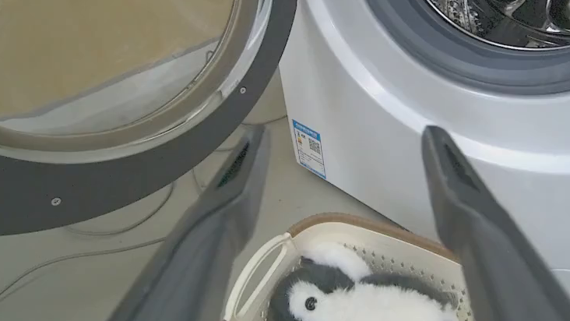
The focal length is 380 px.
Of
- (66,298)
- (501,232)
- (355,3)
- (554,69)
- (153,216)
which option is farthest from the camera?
(153,216)

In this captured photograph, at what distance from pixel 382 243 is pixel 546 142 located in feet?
0.719

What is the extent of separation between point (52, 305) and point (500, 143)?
676 millimetres

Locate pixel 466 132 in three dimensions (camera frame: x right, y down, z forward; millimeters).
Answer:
(209, -31, 415)

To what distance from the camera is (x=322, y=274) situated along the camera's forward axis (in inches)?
17.66

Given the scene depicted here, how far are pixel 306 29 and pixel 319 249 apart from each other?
0.287 meters

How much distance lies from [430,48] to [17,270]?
29.05 inches

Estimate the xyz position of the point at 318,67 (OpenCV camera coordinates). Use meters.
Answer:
(0.048, -0.131, 0.525)

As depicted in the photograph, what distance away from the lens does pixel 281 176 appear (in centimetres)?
76.6

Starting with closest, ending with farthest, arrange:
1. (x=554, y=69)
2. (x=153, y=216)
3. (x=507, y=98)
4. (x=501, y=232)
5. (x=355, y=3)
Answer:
1. (x=501, y=232)
2. (x=554, y=69)
3. (x=507, y=98)
4. (x=355, y=3)
5. (x=153, y=216)

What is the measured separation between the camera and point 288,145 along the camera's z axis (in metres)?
0.831

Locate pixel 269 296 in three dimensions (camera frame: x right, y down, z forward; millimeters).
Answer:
(-15, 155, 467)

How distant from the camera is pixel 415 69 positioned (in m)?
0.424

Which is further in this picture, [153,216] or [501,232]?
[153,216]

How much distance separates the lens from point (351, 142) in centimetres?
56.5

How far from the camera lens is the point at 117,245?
0.714 metres

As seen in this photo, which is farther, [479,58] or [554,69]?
[479,58]

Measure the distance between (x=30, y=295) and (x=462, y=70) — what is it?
2.341 ft

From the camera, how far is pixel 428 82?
0.420 m

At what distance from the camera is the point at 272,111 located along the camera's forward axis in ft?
3.061

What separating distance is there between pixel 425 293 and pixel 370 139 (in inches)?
8.16

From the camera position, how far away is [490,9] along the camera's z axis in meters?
0.636

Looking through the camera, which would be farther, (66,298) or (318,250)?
(66,298)
